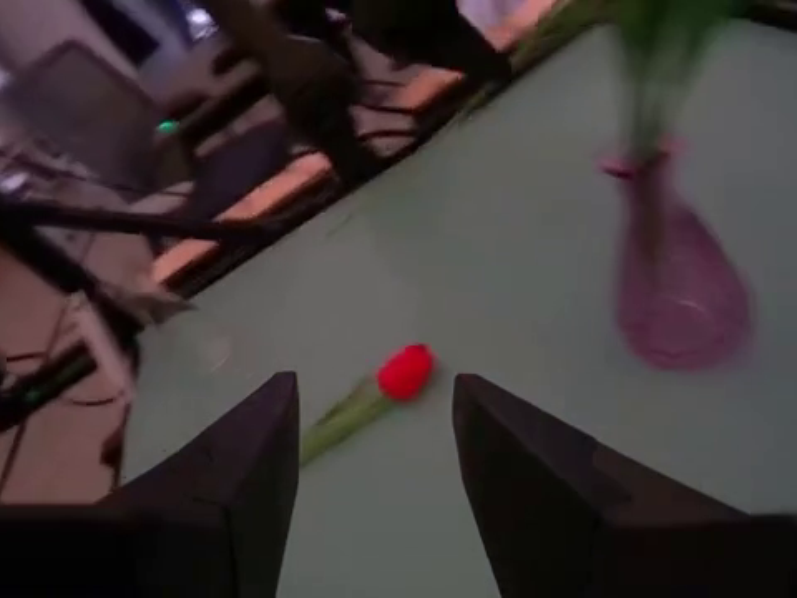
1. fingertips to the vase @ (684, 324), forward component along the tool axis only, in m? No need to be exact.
0.18 metres.
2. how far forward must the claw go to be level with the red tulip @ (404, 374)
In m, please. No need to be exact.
0.25 metres.
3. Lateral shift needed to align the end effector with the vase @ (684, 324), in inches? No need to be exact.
Right: 7 inches.
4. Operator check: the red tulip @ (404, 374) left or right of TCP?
Right.
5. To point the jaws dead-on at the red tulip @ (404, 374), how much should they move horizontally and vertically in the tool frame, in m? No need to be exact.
Right: 0.04 metres / down: 0.13 metres.
